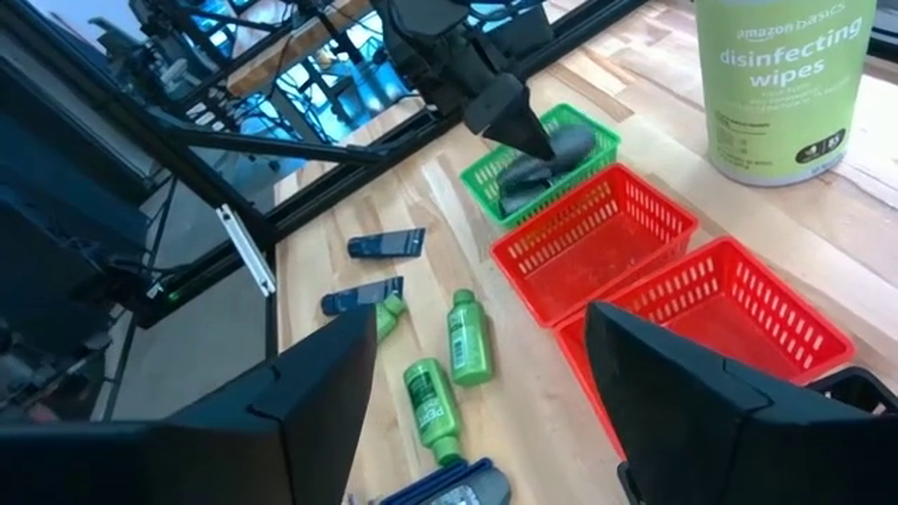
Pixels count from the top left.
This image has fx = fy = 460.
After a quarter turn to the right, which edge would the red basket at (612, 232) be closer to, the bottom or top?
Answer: bottom
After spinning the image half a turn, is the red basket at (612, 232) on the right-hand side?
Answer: no
